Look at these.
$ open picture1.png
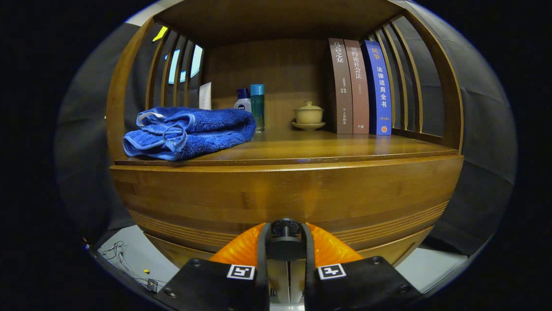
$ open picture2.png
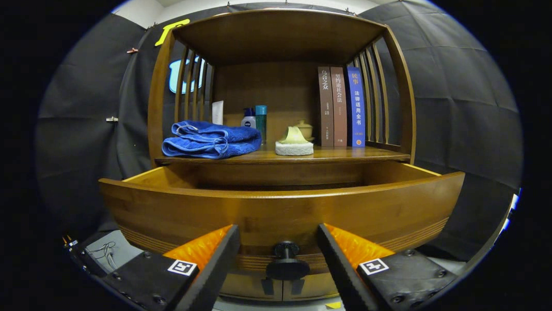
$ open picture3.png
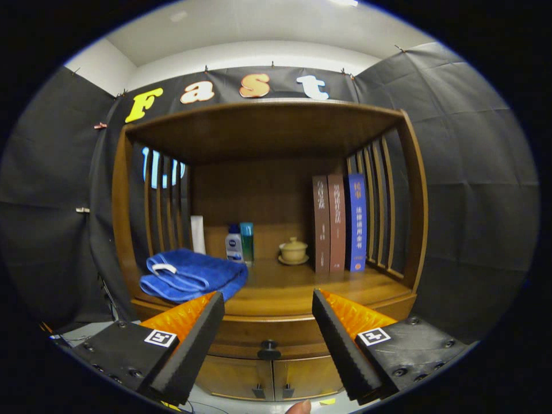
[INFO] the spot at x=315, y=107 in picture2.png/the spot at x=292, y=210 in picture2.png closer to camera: spot at x=292, y=210 in picture2.png
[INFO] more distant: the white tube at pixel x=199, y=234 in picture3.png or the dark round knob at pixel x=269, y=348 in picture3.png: white tube
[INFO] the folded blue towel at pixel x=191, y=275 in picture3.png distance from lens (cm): 30.2
